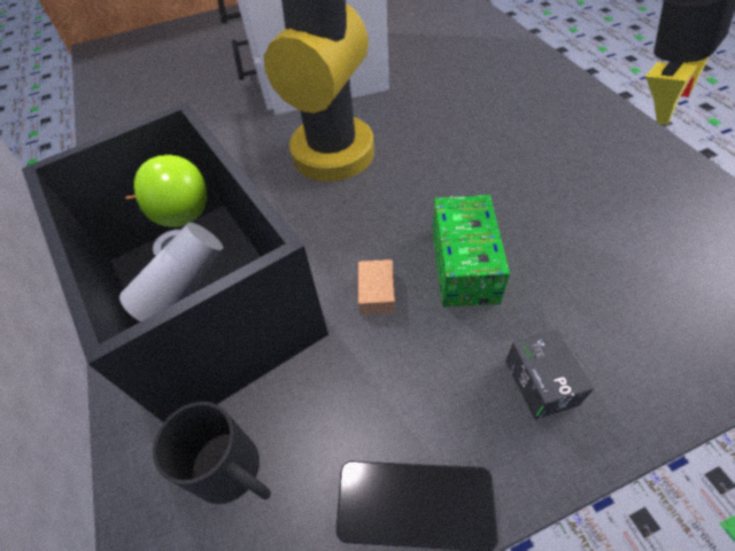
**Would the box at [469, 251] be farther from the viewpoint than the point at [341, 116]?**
no

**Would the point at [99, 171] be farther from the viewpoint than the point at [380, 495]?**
yes

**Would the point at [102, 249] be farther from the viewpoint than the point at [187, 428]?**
yes

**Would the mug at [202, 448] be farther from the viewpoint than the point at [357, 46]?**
no

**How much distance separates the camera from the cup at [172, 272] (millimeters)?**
roughly 502 millimetres

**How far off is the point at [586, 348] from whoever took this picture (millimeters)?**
roughly 524 millimetres

